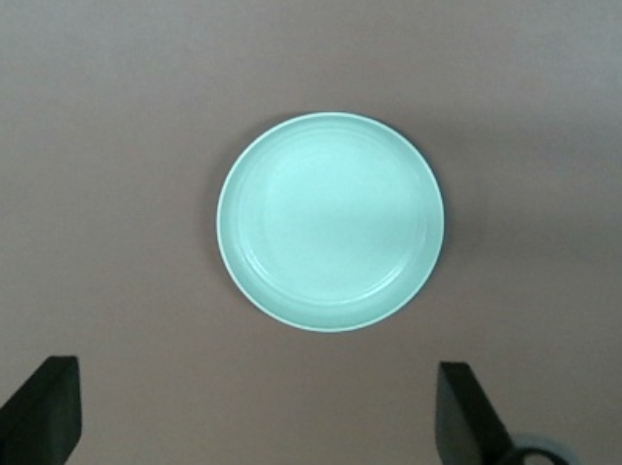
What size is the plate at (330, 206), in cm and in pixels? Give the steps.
Physical size ≈ 19.9 cm
Opposite edges: (218, 222), (443, 222)
Apparent size = 443 − 218 = 225 px
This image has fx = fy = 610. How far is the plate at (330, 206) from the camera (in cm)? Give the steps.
Depth = focal length × physical size / apparent size = 610 × 19.9 / 225 = 54.0 cm
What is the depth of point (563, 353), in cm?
58.3
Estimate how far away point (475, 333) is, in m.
0.579
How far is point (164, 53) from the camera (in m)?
0.535
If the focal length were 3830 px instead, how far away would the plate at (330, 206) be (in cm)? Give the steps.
Depth = focal length × physical size / apparent size = 3830 × 19.9 / 225 = 338.7 cm
